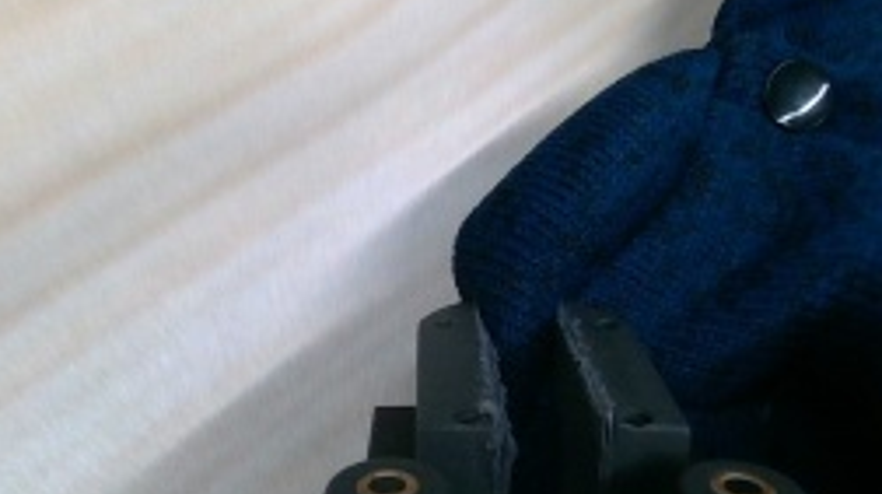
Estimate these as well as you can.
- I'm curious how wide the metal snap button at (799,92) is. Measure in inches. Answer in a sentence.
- To grasp the metal snap button at (799,92), the gripper must open about 0.4 in.
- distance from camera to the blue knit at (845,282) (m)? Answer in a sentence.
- The range from the camera to the blue knit at (845,282) is 0.112 m.
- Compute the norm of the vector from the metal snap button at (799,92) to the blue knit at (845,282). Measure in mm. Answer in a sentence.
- Measured point to point, the metal snap button at (799,92) and the blue knit at (845,282) are 36 mm apart.
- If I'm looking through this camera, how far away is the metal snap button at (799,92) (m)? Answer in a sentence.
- The depth of the metal snap button at (799,92) is 0.128 m.
